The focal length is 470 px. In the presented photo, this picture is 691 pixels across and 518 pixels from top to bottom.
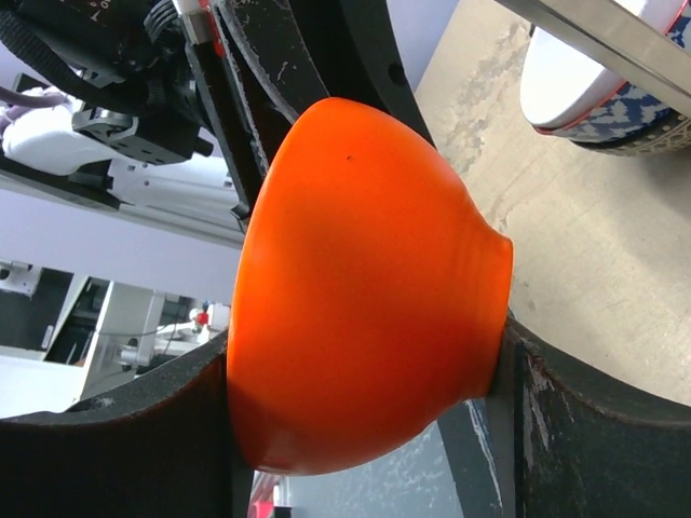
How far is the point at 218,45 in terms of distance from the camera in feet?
0.556

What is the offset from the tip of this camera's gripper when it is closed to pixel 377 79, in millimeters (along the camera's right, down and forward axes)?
(2, -82, 20)

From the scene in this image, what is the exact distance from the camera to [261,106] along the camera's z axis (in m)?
0.169

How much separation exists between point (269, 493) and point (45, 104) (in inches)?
28.77

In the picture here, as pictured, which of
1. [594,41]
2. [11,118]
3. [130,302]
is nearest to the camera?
[594,41]

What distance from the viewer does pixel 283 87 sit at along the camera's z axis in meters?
0.155

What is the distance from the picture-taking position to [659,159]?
10.36 inches

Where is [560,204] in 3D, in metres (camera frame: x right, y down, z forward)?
(0.159, -0.040, 0.335)

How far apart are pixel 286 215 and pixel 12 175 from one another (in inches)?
17.66

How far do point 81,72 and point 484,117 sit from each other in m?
0.361

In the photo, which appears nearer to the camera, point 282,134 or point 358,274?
point 358,274

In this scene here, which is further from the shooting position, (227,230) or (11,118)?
(227,230)

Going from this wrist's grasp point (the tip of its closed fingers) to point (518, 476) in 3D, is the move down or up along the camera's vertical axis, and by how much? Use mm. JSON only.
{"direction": "down", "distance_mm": 28}

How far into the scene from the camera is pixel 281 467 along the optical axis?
10.9 centimetres

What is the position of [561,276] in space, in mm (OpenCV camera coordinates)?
(151, 12, 316)

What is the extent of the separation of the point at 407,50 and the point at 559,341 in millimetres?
510

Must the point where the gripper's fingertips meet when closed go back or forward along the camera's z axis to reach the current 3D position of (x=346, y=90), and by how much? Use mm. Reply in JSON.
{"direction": "forward", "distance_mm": 31}

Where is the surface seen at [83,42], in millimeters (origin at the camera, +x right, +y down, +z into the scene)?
(-109, -90, 203)

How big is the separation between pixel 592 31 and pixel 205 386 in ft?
0.406

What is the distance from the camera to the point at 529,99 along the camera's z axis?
9.78 inches

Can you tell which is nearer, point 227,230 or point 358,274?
point 358,274

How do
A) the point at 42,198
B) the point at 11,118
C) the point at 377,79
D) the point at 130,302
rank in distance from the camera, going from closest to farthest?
the point at 377,79 < the point at 11,118 < the point at 42,198 < the point at 130,302

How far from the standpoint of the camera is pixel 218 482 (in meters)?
0.094

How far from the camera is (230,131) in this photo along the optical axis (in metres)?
0.184

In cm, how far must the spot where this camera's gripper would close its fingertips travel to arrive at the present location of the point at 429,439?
30.1

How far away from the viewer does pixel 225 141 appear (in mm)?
186

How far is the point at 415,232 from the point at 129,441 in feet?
0.220
